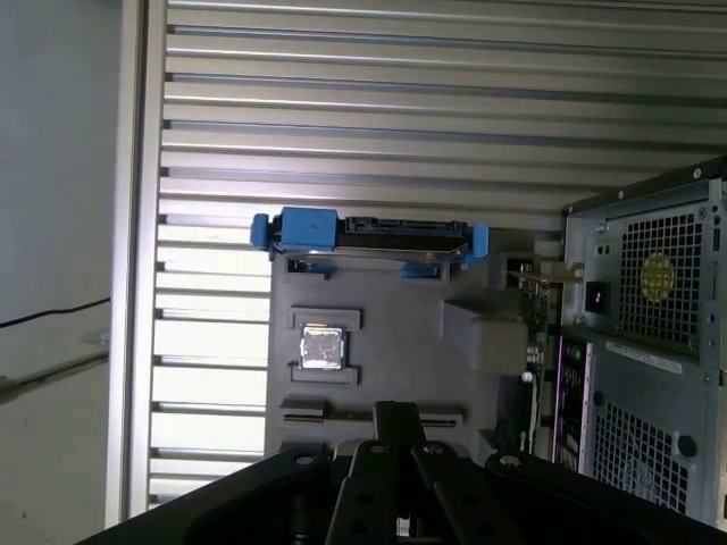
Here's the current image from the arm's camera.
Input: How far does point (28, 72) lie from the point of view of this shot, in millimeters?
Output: Roughly 1139 millimeters.
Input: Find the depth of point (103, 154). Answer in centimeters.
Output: That's 113.1 centimeters.
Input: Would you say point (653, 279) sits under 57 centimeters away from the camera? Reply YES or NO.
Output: YES.
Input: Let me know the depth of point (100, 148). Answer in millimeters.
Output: That's 1132 millimeters.
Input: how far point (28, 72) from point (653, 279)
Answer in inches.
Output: Roughly 57.1 inches.
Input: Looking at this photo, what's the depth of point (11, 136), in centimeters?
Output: About 114.2 centimeters.
